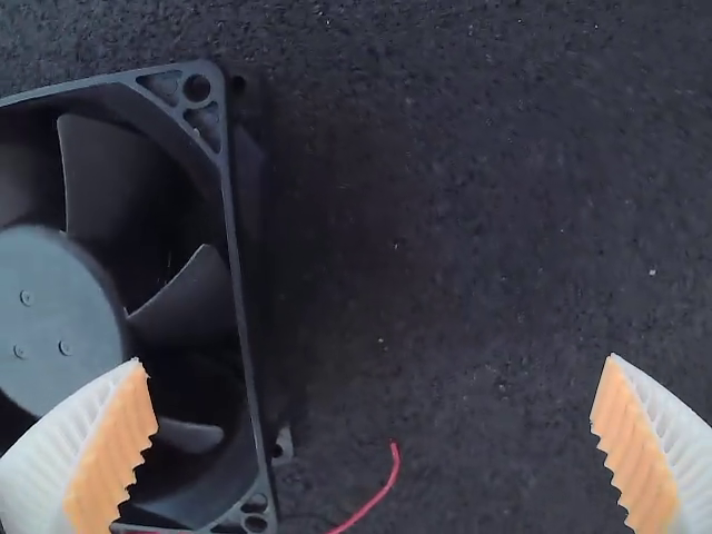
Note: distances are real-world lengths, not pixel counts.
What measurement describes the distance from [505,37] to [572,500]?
0.391 ft

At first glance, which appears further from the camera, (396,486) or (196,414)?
(396,486)

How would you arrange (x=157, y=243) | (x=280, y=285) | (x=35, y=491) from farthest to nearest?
(x=280, y=285) → (x=157, y=243) → (x=35, y=491)

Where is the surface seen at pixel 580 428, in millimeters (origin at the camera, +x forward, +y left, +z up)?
(142, -54, -38)

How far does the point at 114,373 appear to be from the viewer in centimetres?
10.7

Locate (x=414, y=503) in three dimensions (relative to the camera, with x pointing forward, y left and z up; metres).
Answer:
(0.149, -0.013, -0.058)

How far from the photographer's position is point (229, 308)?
111 millimetres

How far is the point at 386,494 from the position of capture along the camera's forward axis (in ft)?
0.486

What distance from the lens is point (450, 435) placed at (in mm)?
143

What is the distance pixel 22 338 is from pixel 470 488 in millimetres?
113

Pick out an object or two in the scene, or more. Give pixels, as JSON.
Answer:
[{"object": "thin red wire", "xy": [386, 488]}]

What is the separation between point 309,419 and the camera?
0.465ft

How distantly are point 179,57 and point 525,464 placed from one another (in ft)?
0.417

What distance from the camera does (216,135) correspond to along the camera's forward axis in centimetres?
9.2

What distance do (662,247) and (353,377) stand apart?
0.079 meters

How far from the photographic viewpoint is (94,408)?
0.327 feet

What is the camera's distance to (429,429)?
0.466ft

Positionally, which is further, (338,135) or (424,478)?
(424,478)
